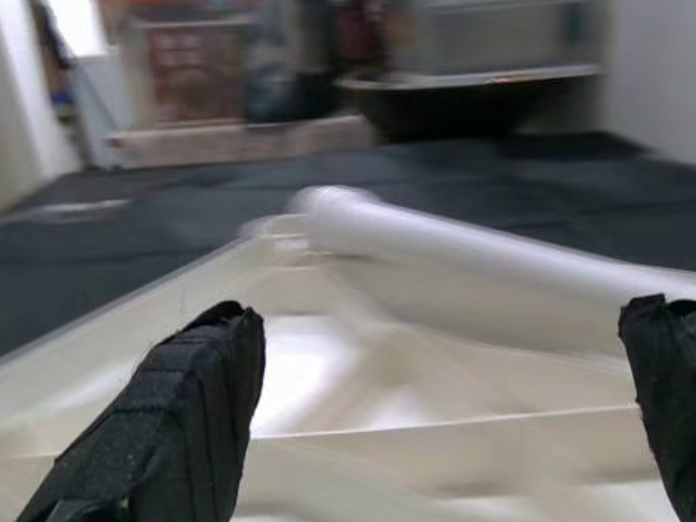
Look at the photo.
The picture puts the surface at (209,509) at a depth of 8.0 cm.
The picture puts the surface at (565,65) at a depth of 85.9 cm.
The picture puts the surface at (284,277) at a depth of 38.9 cm.
The picture puts the surface at (413,17) at a depth of 86.8 cm.
The picture puts the surface at (606,117) at a depth of 86.2 cm.
The picture puts the surface at (673,425) at a depth of 8.3 cm.
Measured from the camera, the surface at (671,411) is 8.4 cm away.
The straight-line distance between the surface at (671,411) and the surface at (565,65) is 88.0 cm.
